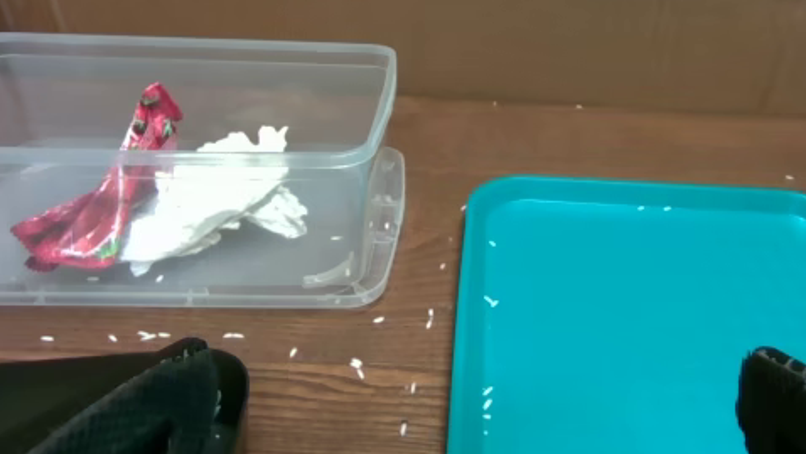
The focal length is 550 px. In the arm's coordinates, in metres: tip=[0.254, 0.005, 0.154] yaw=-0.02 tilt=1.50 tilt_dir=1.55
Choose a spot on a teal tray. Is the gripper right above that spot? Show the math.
Teal tray: at (644, 277)
Where the gripper would land: below the picture
Gap right in the picture: about 0.121 m
Gap up in the picture: about 0.218 m
Picture right, in the arm's axes = (cos(yaw), sin(yaw)) = (cos(-0.02), sin(-0.02)) = (1.000, -0.020)
Picture up, in the arm's axes = (-sin(yaw), cos(yaw)) = (0.020, 1.000)
Move = gap right * picture right + gap up * picture up = 0.121 * (1.000, -0.020) + 0.218 * (0.020, 1.000) = (0.125, 0.216) m
Target = tip + move = (0.254, 0.005) + (0.125, 0.216) = (0.379, 0.221) m
Distance to move = sqrt(0.125^2 + 0.216^2) = 0.250 m
Lined up (within 0.02 m)? 0.250 >= 0.02, so no
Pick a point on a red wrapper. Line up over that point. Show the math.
Red wrapper: at (71, 235)
Where the gripper would land: below the picture
Gap right in the picture: about -0.235 m
Gap up in the picture: about 0.193 m
Picture right, in the arm's axes = (cos(yaw), sin(yaw)) = (cos(-0.02), sin(-0.02)) = (1.000, -0.020)
Picture up, in the arm's axes = (-sin(yaw), cos(yaw)) = (0.020, 1.000)
Move = gap right * picture right + gap up * picture up = -0.235 * (1.000, -0.020) + 0.193 * (0.020, 1.000) = (-0.231, 0.198) m
Target = tip + move = (0.254, 0.005) + (-0.231, 0.198) = (0.023, 0.203) m
Distance to move = sqrt((-0.231)^2 + 0.198^2) = 0.304 m
Lined up to begin with (within 0.02 m)? 0.304 >= 0.02, so no
